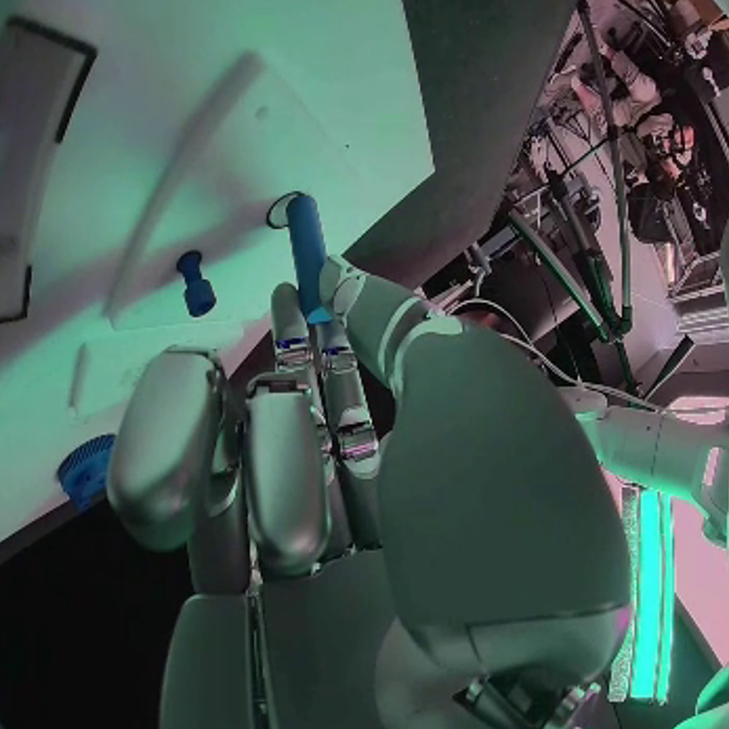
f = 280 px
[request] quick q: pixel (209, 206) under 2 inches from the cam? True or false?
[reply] false
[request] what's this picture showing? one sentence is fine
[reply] A robot hand with grey segmented fingers is holding a blue cylindrical object over a pale table with other blue parts on it, with a cluttered workspace in the background.
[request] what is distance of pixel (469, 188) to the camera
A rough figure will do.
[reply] about 11 inches
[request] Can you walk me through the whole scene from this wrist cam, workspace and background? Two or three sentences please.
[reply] A grey robotic hand reaches over a pale tabletop under greenish light, with its thumb and fingers around a blue cylindrical object. Other blue pieces sit on the table, including a small stepped one and a ridged one near the edge. The background on the right is cluttered with stands, cables and equipment, plus a bright glowing strip lower down.
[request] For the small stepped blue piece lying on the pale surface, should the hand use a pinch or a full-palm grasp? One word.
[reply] Pinch
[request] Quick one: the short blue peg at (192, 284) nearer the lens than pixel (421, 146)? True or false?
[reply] true
